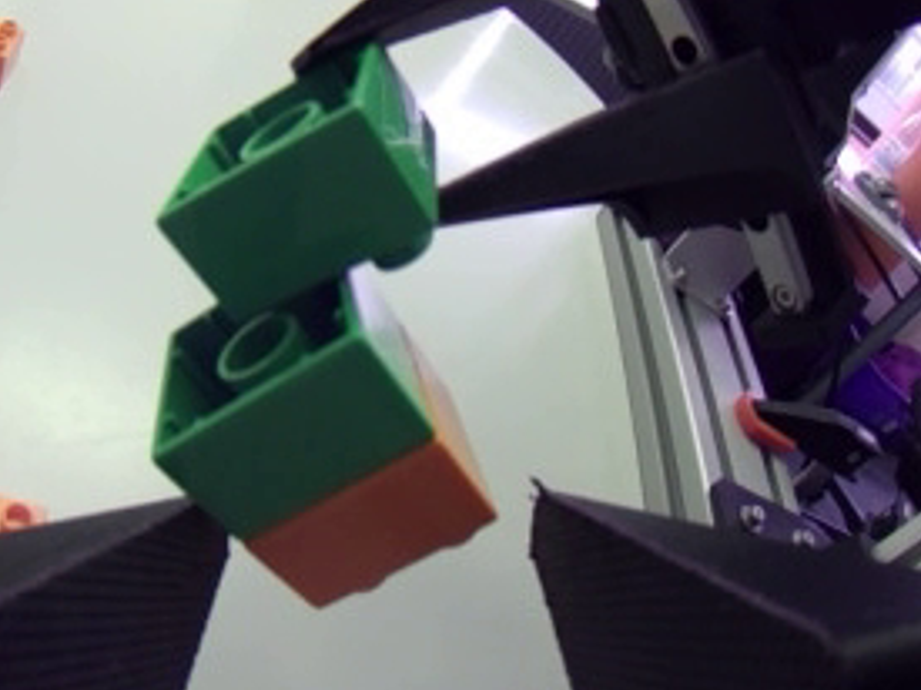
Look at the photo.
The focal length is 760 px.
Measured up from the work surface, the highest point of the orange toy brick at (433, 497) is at 13.9 cm.
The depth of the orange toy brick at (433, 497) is 9.9 cm.
